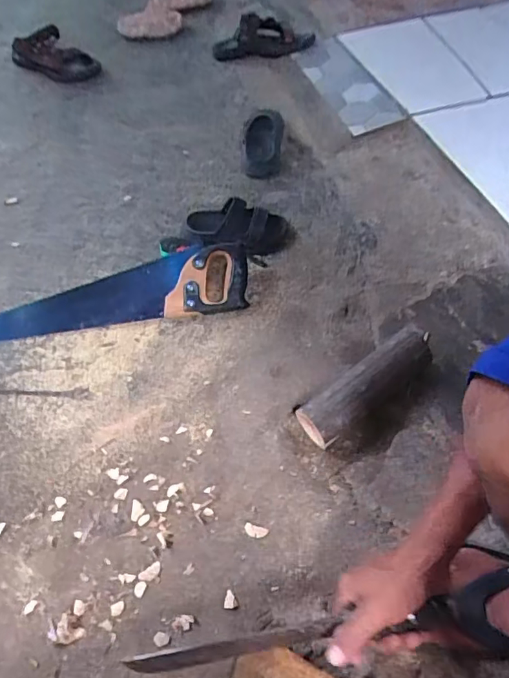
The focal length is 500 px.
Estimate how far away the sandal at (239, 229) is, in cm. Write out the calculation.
Endpoints: (189, 214), (290, 238)
True size ≈ 19.0 cm
Size in the image = √((290 - 189)² + (238 - 214)²) = 104 px
Distance = focal length × true size / size in the image = 500 × 19.0 / 104 = 91.3 cm
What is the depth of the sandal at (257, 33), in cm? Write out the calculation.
Endpoints: (213, 45), (315, 39)
True size ≈ 25.4 cm
Size in the image = √((315 - 213)² + (45 - 39)²) = 102 px
Distance = focal length × true size / size in the image = 500 × 25.4 / 102 = 124.5 cm
